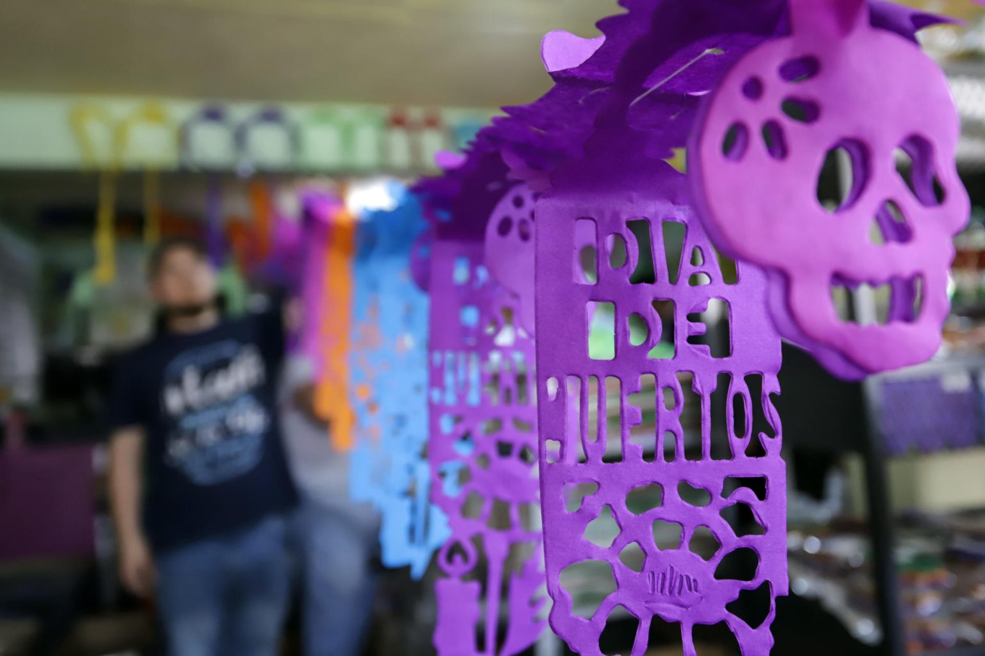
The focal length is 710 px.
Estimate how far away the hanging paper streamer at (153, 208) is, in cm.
249.2
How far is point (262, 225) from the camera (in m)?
2.555
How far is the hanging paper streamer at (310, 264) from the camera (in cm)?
165.4
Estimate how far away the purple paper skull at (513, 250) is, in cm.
74.3
